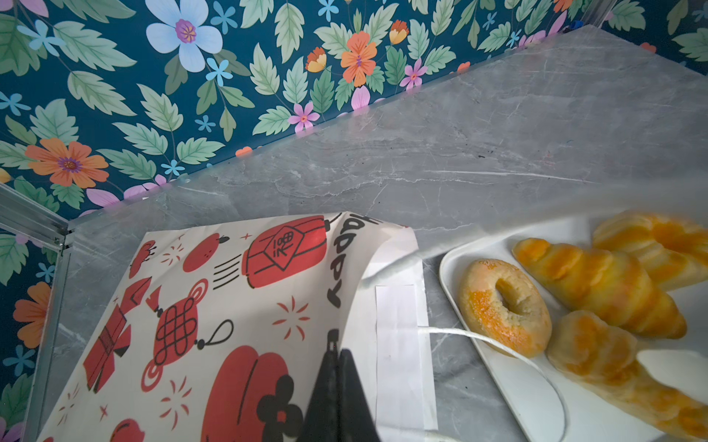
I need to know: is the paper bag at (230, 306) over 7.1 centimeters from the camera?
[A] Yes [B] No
A
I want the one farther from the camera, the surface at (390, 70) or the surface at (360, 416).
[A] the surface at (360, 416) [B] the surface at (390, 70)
B
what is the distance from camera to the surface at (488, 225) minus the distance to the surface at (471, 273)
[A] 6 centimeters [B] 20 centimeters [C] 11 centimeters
A
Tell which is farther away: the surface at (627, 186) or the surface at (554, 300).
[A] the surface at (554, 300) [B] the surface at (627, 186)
B
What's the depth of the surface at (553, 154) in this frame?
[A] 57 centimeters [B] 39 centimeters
B
